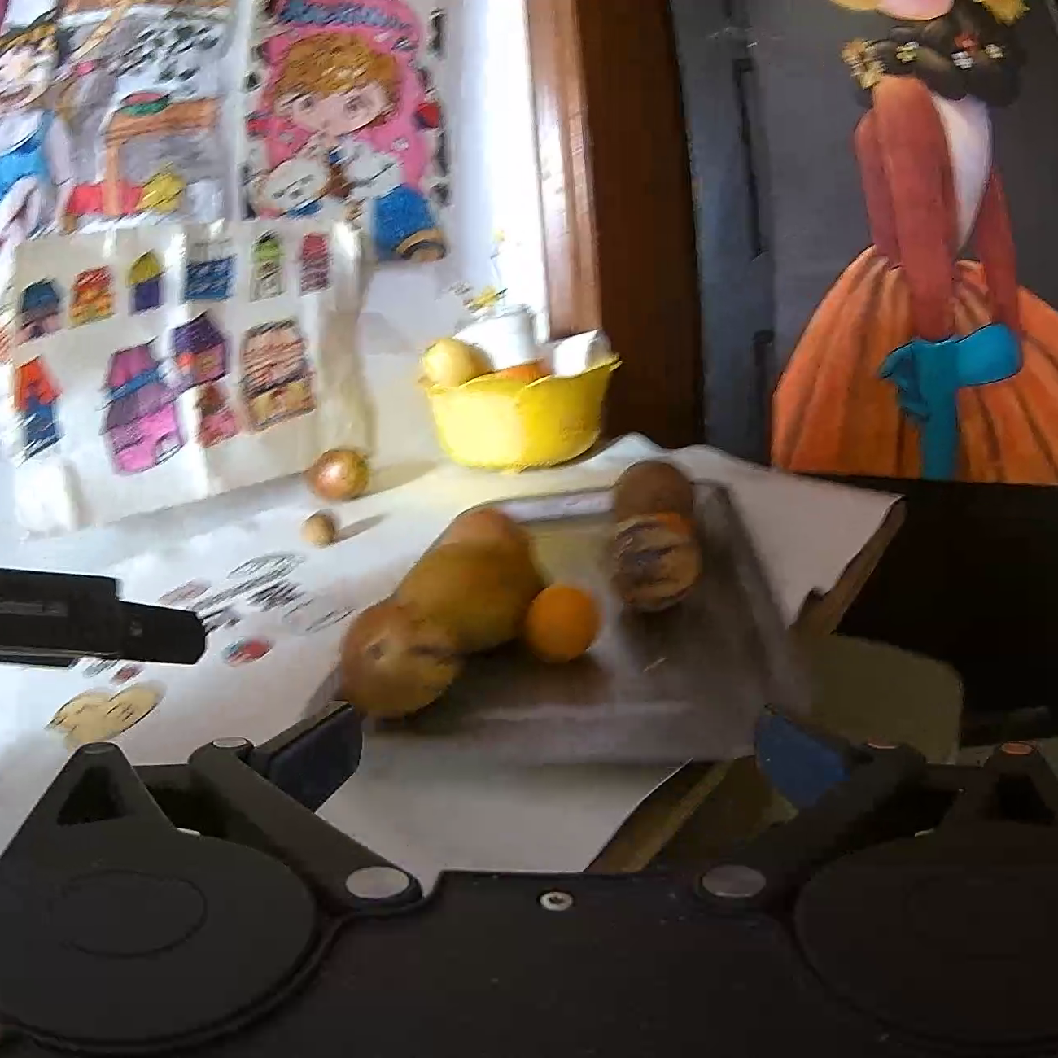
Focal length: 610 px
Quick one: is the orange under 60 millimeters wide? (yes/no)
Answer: Yes
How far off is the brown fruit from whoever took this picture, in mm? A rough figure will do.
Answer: 233
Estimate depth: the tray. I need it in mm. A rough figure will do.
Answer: 247
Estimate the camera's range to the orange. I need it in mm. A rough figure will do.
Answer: 266
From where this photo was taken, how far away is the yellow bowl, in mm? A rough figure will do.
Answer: 546
